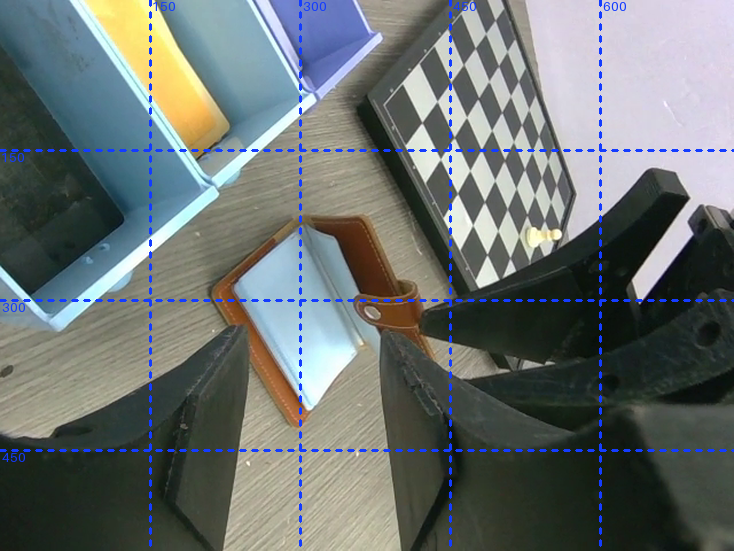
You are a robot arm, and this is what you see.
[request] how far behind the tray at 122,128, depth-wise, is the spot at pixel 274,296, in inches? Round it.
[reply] ~4 inches
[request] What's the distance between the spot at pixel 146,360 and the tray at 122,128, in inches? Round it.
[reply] ~4 inches
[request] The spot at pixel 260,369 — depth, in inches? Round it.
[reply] ~11 inches
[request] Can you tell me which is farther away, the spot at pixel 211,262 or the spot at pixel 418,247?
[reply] The spot at pixel 418,247
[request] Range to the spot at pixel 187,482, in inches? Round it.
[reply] ~3 inches
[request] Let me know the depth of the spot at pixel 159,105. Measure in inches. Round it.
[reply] ~9 inches
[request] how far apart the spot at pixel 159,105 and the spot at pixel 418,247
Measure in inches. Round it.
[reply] ~10 inches
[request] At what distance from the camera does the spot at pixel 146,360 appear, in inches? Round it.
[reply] ~9 inches
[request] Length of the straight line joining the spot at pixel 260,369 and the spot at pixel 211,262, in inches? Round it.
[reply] ~3 inches
